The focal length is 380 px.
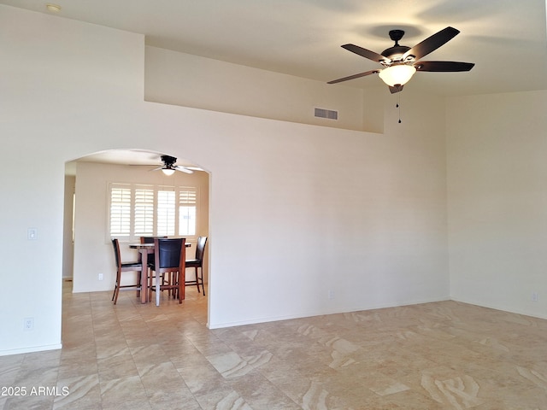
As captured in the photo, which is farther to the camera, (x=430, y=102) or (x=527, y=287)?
(x=430, y=102)

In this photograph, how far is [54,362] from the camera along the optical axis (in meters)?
3.44

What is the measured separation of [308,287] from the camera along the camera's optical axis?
17.3ft

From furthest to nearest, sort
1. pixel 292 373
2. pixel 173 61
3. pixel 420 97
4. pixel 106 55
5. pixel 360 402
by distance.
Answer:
pixel 420 97 > pixel 173 61 > pixel 106 55 > pixel 292 373 > pixel 360 402

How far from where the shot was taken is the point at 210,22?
3936mm

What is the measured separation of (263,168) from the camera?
5.02 m

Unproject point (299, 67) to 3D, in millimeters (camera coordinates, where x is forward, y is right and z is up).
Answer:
(5266, 363, 1909)

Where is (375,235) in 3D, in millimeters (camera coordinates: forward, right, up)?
(5809, 1568, -466)

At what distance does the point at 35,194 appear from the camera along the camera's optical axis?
149 inches

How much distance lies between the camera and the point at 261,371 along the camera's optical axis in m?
3.26

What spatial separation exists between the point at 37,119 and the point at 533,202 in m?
6.35

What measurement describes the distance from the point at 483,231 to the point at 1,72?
6619mm

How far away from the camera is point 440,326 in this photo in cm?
475

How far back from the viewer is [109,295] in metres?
6.69

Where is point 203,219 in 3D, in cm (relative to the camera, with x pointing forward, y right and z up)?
(806, -148, -32)

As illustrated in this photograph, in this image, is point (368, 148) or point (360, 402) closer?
point (360, 402)

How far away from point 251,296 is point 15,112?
3294 millimetres

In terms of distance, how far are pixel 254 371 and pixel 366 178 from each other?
351 centimetres

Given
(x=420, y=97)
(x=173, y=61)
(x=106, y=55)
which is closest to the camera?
(x=106, y=55)

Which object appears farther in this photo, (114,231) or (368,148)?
(114,231)

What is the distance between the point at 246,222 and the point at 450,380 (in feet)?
9.23

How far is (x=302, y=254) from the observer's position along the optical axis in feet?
17.2

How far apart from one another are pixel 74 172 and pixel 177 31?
523 centimetres
